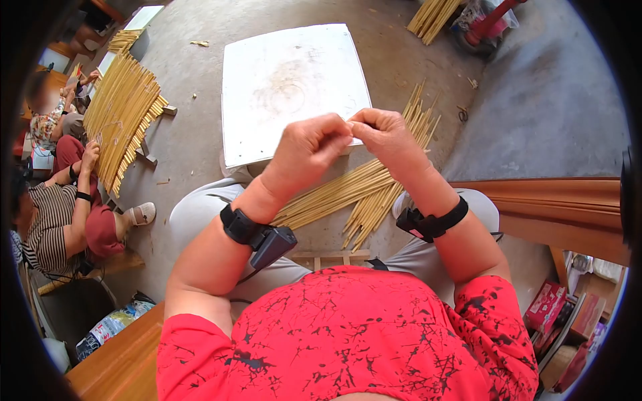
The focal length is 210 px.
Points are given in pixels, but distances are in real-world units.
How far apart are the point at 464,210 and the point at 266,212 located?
25.5 centimetres

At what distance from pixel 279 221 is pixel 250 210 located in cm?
52.7

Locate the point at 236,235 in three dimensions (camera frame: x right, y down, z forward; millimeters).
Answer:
(-105, 45, 232)

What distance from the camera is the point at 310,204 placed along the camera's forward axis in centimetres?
73.5

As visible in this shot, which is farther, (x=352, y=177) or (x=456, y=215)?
(x=352, y=177)

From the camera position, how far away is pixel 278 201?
23.6 centimetres

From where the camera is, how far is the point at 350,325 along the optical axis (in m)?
0.194

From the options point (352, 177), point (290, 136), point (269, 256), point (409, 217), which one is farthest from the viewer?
point (352, 177)

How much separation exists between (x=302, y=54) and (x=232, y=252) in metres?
0.552

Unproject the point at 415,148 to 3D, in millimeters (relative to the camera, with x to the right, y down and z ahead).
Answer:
(109, -59, 220)

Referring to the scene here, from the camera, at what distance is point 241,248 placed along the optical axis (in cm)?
24.4

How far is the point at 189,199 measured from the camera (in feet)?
0.961

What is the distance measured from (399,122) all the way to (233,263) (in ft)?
0.907

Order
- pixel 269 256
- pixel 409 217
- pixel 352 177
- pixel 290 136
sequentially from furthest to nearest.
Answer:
pixel 352 177
pixel 409 217
pixel 269 256
pixel 290 136

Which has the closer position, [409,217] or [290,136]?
[290,136]

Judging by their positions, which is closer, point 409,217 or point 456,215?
point 456,215

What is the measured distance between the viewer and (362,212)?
0.730 m

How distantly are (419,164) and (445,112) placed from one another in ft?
2.557

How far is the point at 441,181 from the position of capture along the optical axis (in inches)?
8.86

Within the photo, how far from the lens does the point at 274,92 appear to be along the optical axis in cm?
49.3

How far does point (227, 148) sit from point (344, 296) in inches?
18.17

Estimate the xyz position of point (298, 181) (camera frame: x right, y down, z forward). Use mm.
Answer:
(-26, -18, 227)

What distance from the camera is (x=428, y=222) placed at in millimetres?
251
